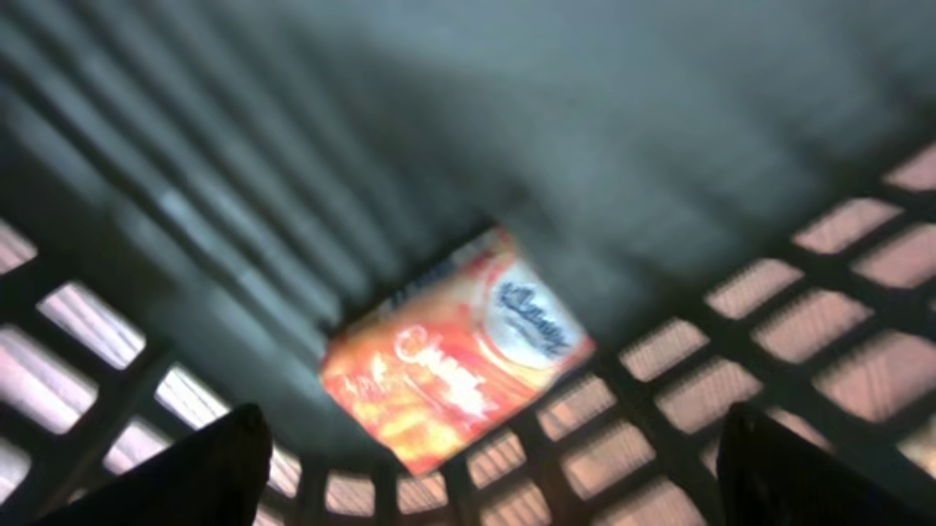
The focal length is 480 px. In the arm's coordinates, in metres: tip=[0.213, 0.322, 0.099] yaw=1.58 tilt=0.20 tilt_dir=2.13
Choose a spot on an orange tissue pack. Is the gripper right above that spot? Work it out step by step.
Orange tissue pack: at (449, 358)
Going straight down, the gripper lands at: (437, 314)
Gap right in the image ≈ 0.004 m
Gap up in the image ≈ -0.014 m
Image right, in the arm's axes = (cos(yaw), sin(yaw)) = (cos(1.58), sin(1.58)) = (-0.009, 1.000)
Image up, in the arm's axes = (-sin(yaw), cos(yaw)) = (-1.000, -0.009)
Move = gap right × image right + gap up × image up = 0.004 × (-0.009, 1.000) + (-0.014) × (-1.000, -0.009) = (0.014, 0.004) m
Target = tip + move = (0.213, 0.322) + (0.014, 0.004) = (0.227, 0.326) m
Length of the move = √(0.014² + 0.004²) = 0.015 m
Lined up (within 0.02 m)? 0.015 < 0.02, so yes
